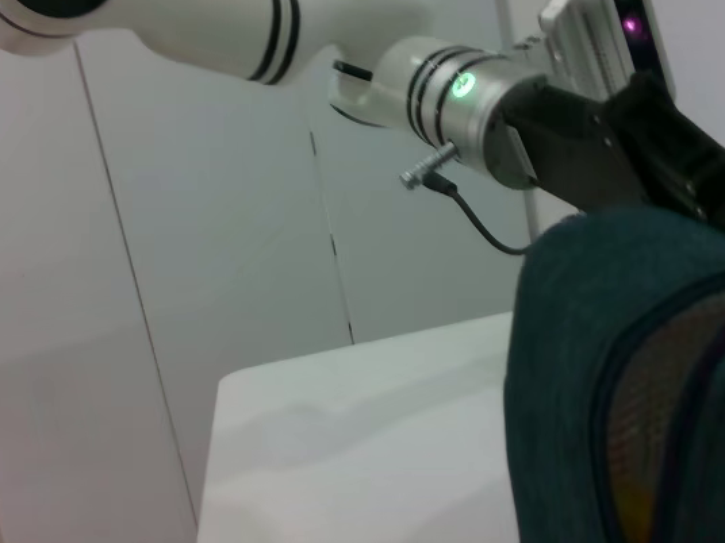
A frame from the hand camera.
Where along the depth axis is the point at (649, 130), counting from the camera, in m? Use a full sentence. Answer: The distance between the lens and the point at (649, 130) is 0.34 meters.
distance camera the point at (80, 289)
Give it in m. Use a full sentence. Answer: The point at (80, 289) lies at roughly 1.50 meters from the camera.
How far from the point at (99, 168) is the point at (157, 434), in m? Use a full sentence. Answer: Taking depth into account, the point at (157, 434) and the point at (99, 168) are 0.51 meters apart.
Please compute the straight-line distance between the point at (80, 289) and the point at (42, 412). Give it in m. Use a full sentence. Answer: The direct distance between the point at (80, 289) and the point at (42, 412) works out to 0.25 meters.
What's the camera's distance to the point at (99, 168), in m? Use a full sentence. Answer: The camera is separated from the point at (99, 168) by 1.45 meters.
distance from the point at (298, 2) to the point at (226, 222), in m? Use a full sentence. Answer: Taking depth into account, the point at (298, 2) and the point at (226, 222) are 0.97 meters apart.
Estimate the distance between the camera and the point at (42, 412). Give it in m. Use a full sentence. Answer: The picture puts the point at (42, 412) at a depth of 1.56 meters.
